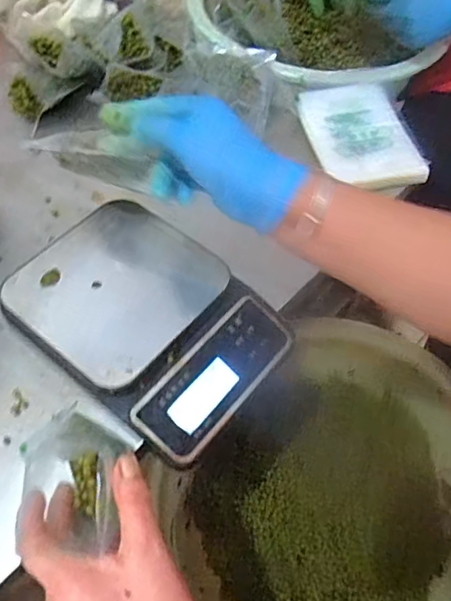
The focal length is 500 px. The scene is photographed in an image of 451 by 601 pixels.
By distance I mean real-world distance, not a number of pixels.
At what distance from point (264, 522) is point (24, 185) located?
44.8 cm

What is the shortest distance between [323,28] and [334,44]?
0.034 m

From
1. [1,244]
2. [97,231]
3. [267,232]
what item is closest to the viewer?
[267,232]

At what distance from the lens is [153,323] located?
0.409 meters

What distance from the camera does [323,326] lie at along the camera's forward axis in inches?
22.83

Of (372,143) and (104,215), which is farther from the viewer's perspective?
(372,143)

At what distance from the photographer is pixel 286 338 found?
0.433 m

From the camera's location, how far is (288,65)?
63.0 cm

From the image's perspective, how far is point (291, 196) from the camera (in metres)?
0.354

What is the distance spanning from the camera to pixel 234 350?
420mm

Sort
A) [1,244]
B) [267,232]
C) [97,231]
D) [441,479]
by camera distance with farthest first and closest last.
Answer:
1. [441,479]
2. [1,244]
3. [97,231]
4. [267,232]

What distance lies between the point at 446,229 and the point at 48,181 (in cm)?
40.5

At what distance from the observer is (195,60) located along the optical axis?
1.814 ft

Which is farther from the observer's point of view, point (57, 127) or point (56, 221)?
point (57, 127)

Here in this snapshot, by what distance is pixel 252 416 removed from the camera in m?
0.618

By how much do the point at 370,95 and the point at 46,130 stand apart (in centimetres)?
38.1

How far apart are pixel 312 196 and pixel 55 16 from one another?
0.532 m

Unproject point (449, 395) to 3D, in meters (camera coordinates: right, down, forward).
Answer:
(0.249, 0.105, 0.539)

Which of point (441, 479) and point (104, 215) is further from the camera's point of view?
point (441, 479)

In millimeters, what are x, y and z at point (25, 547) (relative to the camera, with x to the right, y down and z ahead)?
(-113, 142, 299)

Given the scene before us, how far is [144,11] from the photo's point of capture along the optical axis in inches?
21.87

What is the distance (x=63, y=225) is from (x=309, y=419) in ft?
1.190

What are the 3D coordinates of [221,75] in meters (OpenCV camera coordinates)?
(-0.002, -0.246, 0.557)
